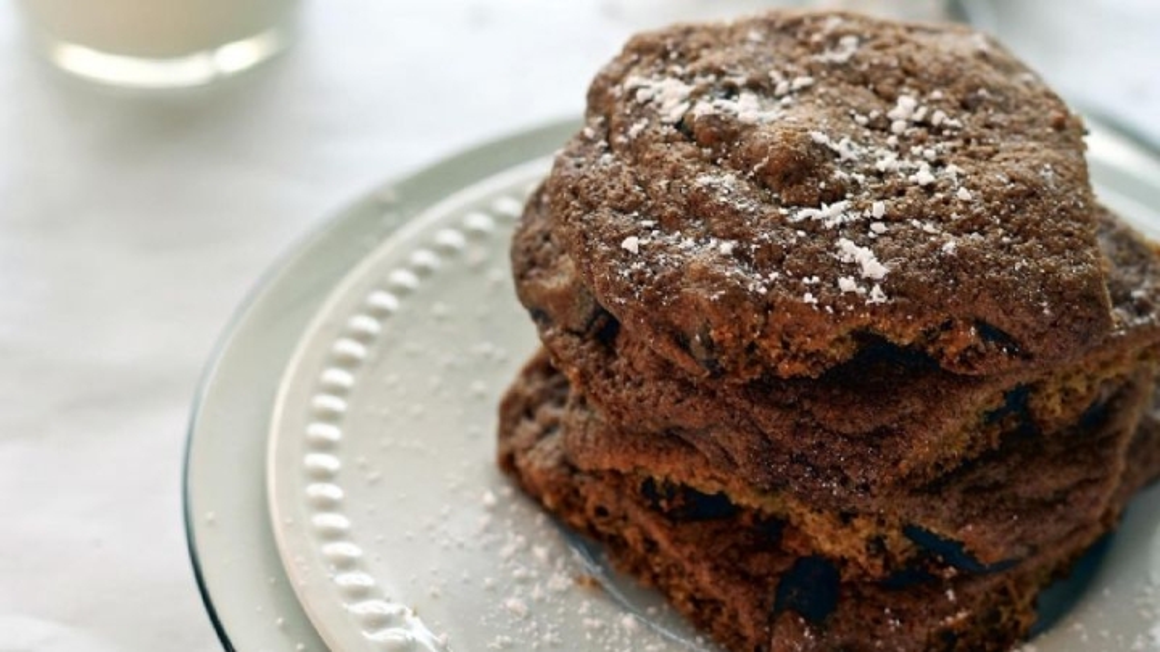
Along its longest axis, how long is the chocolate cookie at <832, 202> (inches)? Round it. A ruler laid along the chocolate cookie at <832, 202> would read about 3 inches.
